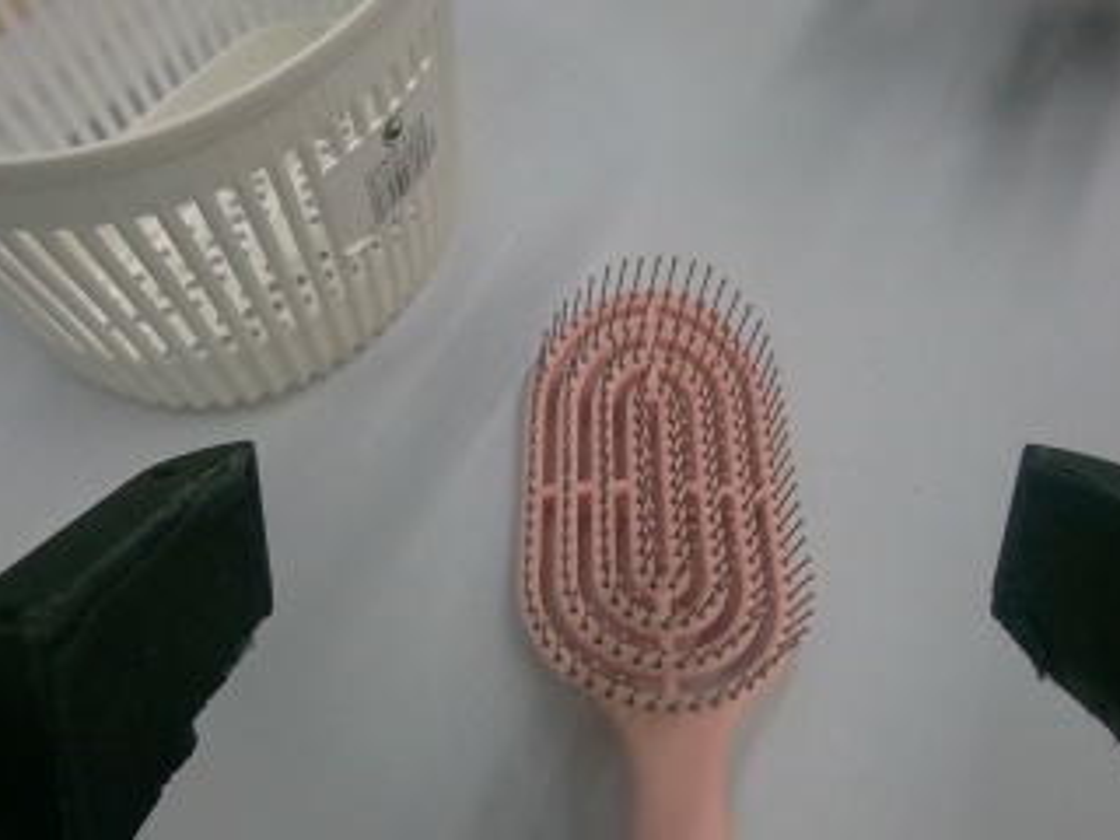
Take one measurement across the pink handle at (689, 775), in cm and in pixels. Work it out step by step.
True size: about 1.9 cm
Endpoints: (631, 775), (722, 775)
Apparent size = 722 - 631 = 91 px
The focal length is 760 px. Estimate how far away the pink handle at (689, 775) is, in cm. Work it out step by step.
Depth = focal length * true size / apparent size = 760 * 1.9 / 91 = 15.9 cm
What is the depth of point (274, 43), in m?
0.268
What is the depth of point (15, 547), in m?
0.207
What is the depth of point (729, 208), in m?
0.275
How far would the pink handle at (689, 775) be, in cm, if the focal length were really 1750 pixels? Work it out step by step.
Depth = focal length * true size / apparent size = 1750 * 1.9 / 91 = 36.5 cm
